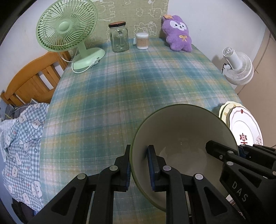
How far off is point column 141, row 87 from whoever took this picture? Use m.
Its depth is about 0.284 m.
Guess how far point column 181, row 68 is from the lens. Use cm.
Approximately 32.9 cm.
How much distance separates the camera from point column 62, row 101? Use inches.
Its depth is about 10.8 in.
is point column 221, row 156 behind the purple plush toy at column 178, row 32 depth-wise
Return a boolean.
false
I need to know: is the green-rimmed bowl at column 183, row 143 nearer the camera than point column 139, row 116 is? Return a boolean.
true
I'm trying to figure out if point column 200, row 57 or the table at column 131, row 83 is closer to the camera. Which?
The table at column 131, row 83 sits closer.
